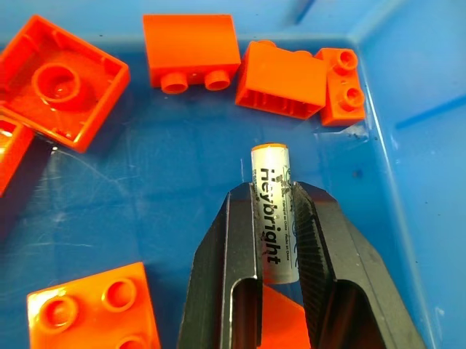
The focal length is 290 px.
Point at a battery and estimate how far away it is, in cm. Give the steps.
Location: (274, 211)
Endpoints: (268, 144), (280, 283)
Apparent size = √((280 - 268)² + (283 - 144)²) = 140 px
Actual size ≈ 5.0 cm
Distance from the camera = focal length · actual size / apparent size = 290 · 5.0 / 140 = 10.4 cm
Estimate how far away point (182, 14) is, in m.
0.113
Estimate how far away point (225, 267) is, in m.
0.063
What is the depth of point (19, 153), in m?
0.092
